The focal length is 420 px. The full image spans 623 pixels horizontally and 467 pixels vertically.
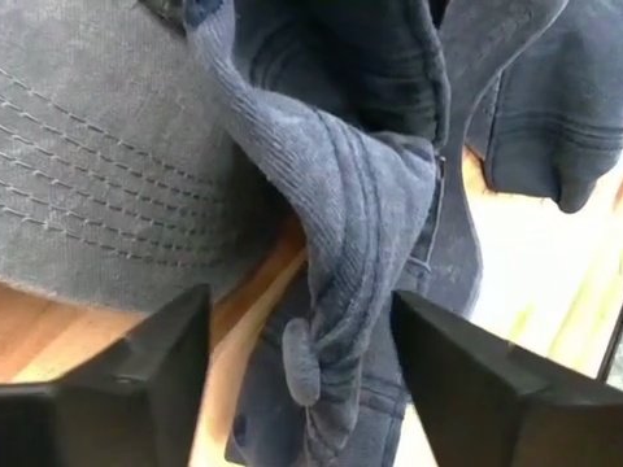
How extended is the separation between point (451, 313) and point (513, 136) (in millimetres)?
191

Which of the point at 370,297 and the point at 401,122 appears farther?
the point at 401,122

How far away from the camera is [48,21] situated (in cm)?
8.6

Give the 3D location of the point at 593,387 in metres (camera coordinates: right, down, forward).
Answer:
(0.042, 0.023, 0.065)

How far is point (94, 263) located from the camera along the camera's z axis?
0.319ft

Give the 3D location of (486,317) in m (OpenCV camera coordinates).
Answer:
(0.111, 0.053, 0.275)

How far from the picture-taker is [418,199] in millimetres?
107

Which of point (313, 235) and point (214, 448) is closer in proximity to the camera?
point (313, 235)

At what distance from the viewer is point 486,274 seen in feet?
0.90

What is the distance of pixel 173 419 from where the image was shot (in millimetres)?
72

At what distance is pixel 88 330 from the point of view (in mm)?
125

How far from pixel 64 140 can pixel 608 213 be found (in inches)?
18.28

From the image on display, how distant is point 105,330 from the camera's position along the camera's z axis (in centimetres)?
12.9

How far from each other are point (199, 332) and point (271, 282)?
82mm

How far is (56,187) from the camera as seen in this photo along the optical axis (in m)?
0.09

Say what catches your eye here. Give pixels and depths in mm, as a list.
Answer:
- stitched brim (31, 170): 87 mm

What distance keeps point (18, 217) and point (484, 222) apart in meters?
0.26

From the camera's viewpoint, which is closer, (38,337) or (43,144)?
(43,144)
